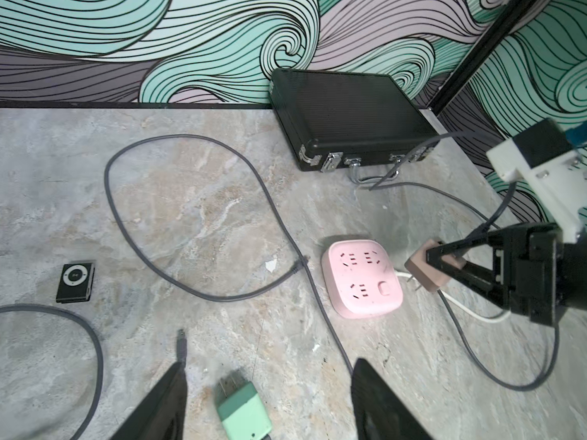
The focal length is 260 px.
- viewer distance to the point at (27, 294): 10.1 inches
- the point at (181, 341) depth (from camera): 11.0 inches
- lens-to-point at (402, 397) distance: 13.0 inches
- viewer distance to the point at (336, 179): 19.2 inches
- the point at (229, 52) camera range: 18.2 inches
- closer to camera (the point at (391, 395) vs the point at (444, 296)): The point at (391, 395)
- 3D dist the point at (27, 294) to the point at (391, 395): 14.4 inches
